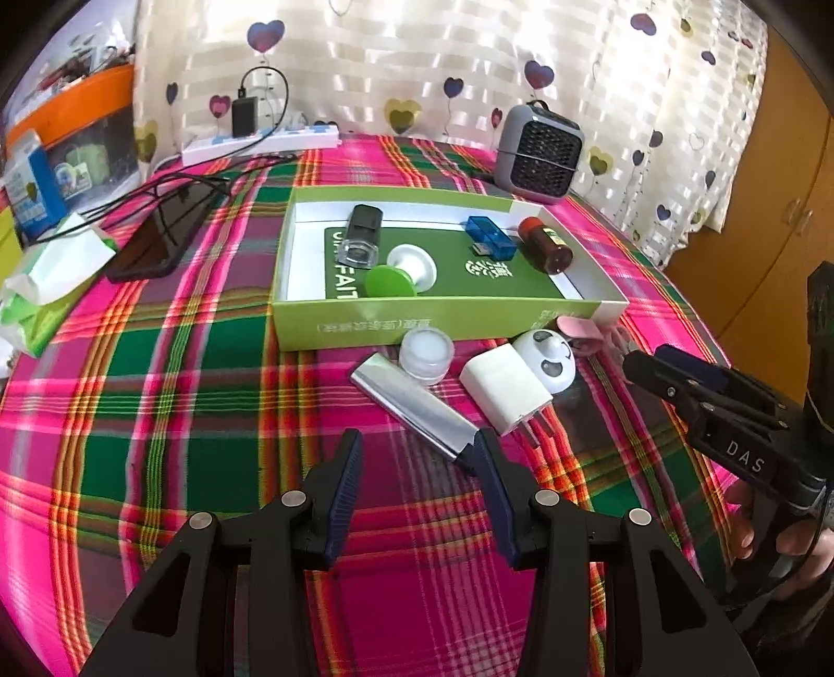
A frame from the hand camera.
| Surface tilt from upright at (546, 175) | 10° |
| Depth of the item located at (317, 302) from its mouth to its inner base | 3 centimeters |
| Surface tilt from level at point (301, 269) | 2° |
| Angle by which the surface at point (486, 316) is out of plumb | 0° |
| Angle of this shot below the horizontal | 47° |
